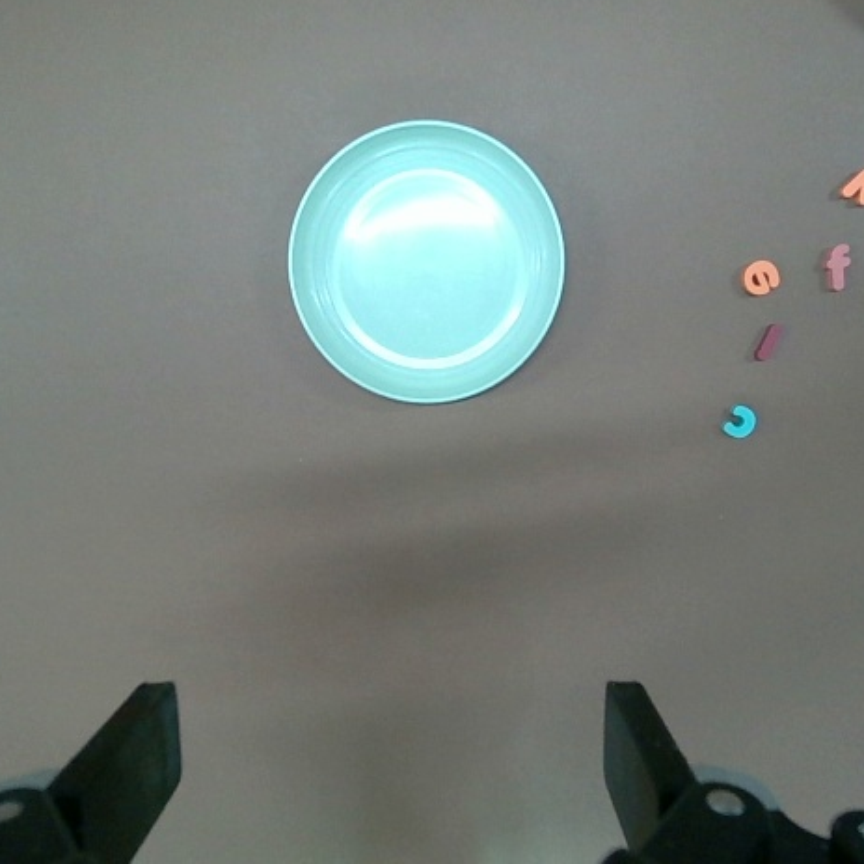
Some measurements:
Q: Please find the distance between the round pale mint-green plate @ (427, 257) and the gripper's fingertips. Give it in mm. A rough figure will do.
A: 412 millimetres
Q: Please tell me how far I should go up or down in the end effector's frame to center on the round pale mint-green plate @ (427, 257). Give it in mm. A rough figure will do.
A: up 153 millimetres
